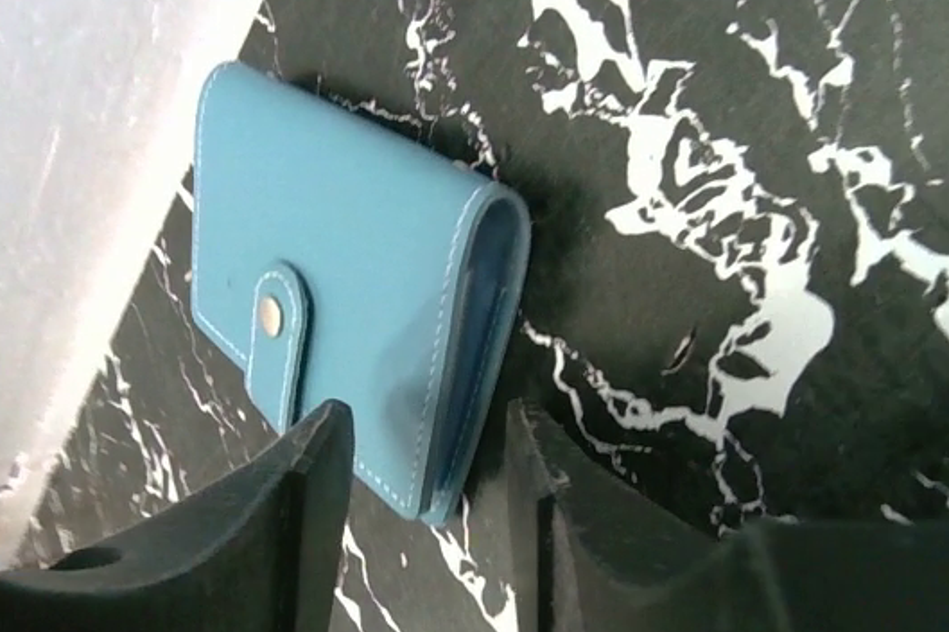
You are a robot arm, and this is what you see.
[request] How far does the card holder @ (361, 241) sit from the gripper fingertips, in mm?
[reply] 36 millimeters
